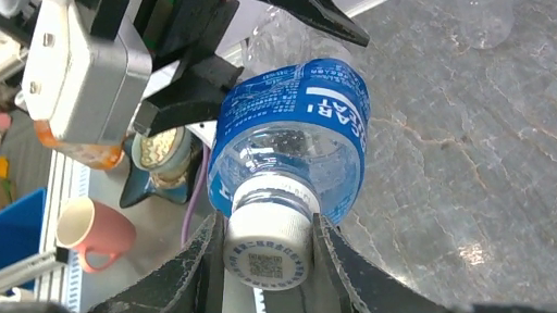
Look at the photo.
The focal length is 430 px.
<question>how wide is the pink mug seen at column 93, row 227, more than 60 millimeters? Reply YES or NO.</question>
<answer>YES</answer>
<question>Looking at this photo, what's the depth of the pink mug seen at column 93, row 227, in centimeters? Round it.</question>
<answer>63 centimeters</answer>
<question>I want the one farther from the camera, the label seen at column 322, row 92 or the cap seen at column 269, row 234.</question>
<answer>the label</answer>
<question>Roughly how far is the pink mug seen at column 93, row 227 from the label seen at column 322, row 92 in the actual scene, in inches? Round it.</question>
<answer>22 inches</answer>
